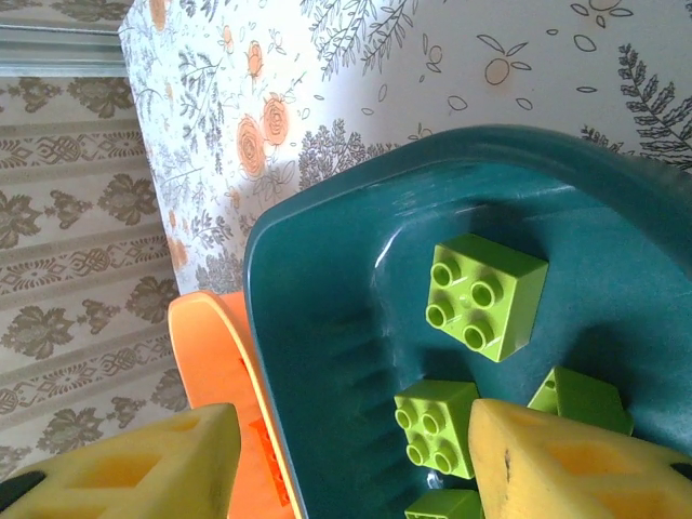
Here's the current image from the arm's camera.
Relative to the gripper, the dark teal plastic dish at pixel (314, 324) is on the left.
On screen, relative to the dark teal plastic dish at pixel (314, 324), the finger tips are lower.
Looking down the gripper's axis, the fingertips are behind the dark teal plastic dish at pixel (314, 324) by 9 centimeters.
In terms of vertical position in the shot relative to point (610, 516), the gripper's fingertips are further up.
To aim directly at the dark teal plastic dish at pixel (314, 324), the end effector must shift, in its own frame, down.
